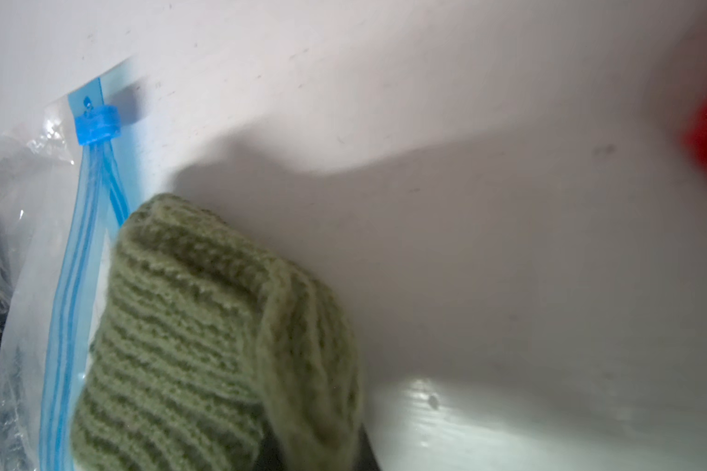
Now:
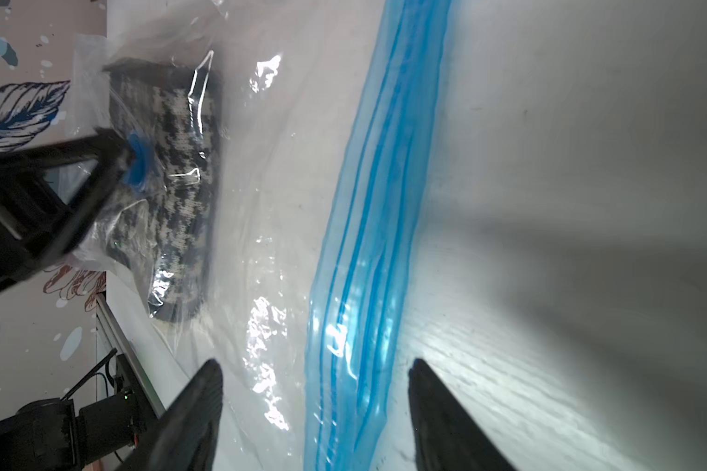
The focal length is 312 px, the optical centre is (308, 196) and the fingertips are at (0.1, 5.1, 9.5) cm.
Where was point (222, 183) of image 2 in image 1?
[1, 341]
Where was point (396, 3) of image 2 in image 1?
[85, 173]
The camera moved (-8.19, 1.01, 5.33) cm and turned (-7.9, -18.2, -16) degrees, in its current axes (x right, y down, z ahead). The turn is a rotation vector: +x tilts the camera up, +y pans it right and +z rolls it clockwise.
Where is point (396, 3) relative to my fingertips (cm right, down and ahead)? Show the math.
In image 1: (85, 173)
Lens distortion: small
Corrected for the turn = (85, 173) rotated by (7.9, 18.2, 16) degrees = (223, 95)
Disparity in x = 223 − 396 = -173 px
Pixels from centre = 223 − 308 = -85 px
Depth = (focal length × move right − pixels from centre × move ahead) / disparity = (312 × (-8.19) − (-85) × 5.33) / (-173) = (-2555.28 − (-453.05)) / (-173) = -2102.23 / (-173) = 12.2 cm
Right of the camera ≈ 3.4 cm
Down from the camera ≈ -7.0 cm
From the fingertips = (right, down, depth) − fingertips = (3.4, -7.0, 12.2) − (0.1, 5.1, 9.5) = (3.3, -12.1, 2.7) cm
If I closed now, would that point be between the fingertips? no
